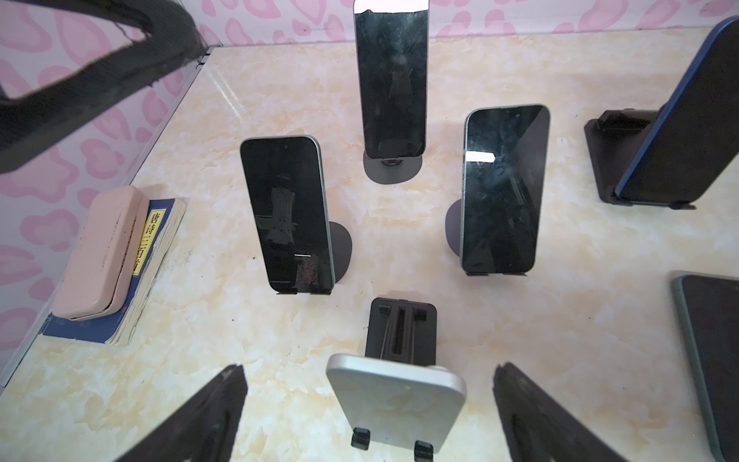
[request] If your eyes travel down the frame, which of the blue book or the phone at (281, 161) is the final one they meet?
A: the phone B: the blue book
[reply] B: the blue book
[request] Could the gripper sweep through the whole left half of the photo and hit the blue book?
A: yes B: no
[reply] A: yes
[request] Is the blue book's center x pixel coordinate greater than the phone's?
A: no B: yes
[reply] A: no
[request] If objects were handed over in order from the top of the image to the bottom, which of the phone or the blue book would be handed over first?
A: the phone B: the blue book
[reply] A: the phone
